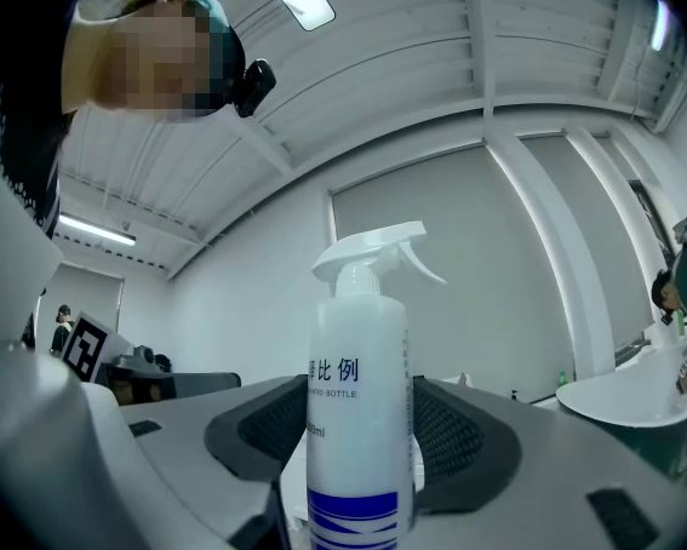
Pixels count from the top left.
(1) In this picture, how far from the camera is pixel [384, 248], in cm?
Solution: ~12.1 centimeters
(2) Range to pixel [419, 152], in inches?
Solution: ~56.6 inches
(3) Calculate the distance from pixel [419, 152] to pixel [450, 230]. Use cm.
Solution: ~84.7 centimeters
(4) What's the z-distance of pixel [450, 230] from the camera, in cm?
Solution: ~122.5 centimeters
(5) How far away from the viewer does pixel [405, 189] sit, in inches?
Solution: ~58.2 inches
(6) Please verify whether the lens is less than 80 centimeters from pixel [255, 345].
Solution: no
